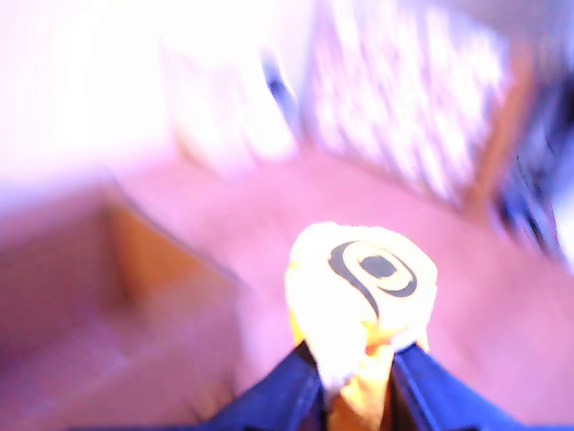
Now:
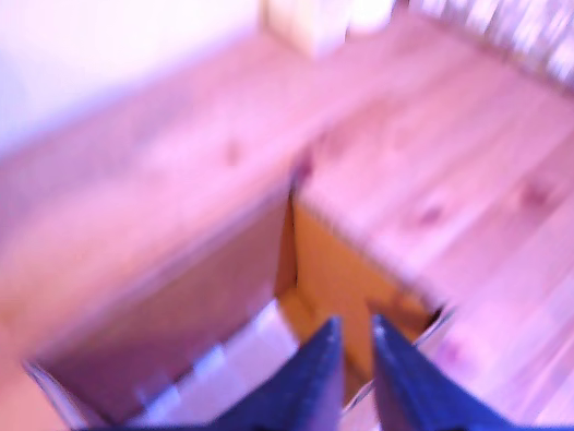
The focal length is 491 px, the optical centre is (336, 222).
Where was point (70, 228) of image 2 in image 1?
out of view
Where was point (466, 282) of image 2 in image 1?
hidden
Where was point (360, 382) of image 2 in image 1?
hidden
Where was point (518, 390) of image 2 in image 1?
hidden
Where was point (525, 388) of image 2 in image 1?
hidden
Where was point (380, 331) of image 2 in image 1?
on the gripper
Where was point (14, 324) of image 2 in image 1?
out of view
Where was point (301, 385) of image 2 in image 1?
on the gripper
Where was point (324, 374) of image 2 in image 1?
on the gripper
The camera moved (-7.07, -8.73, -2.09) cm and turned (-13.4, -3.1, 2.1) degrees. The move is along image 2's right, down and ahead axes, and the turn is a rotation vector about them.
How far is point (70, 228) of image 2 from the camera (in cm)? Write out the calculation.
Same point in image 1: out of view, so can't triangulate
Depth by eye: about 51.7 cm
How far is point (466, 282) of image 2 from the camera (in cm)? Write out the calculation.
Same point in image 1: hidden, so can't triangulate
Depth by eye: about 48.1 cm
